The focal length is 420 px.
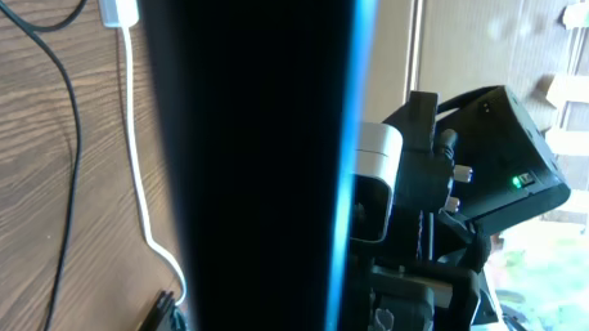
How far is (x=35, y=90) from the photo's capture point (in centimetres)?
36.8

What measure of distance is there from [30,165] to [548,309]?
46.86 inches

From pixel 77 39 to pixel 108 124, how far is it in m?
0.105

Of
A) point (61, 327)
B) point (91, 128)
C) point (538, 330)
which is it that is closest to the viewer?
point (61, 327)

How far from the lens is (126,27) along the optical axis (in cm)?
51.4

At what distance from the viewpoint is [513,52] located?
877 mm

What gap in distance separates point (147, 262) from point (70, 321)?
18.6 cm

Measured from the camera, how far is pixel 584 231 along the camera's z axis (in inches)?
39.47

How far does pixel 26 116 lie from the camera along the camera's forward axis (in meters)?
0.356

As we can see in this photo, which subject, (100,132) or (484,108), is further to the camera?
(100,132)

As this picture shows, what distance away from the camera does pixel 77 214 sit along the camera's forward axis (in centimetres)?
43.3

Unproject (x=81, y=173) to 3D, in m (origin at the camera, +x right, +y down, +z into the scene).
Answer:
(-0.234, 0.008, 0.441)

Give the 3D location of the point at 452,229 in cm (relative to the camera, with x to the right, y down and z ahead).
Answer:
(8.8, 3.6, 24.0)

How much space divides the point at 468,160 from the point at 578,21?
2.686 feet

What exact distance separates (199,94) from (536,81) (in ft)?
3.280

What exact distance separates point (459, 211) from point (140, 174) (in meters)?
0.466

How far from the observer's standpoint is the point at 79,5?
1.430 ft

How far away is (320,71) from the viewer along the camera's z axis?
45 millimetres

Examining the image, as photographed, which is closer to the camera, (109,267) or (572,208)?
(109,267)

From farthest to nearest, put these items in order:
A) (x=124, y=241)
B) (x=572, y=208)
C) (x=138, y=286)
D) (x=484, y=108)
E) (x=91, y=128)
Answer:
1. (x=572, y=208)
2. (x=138, y=286)
3. (x=124, y=241)
4. (x=91, y=128)
5. (x=484, y=108)

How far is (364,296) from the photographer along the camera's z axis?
0.561 feet

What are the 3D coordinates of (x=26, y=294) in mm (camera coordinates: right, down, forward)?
(-244, 117, 355)

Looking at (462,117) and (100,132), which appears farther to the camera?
(100,132)
